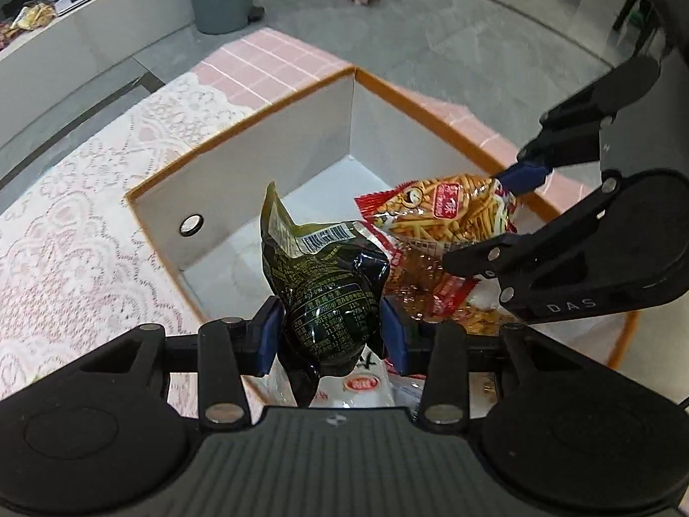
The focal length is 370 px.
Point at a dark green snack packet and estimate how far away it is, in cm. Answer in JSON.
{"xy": [327, 273], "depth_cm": 14.5}
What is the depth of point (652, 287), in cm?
7.7
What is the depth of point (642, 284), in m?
0.079
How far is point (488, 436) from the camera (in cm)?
5.1
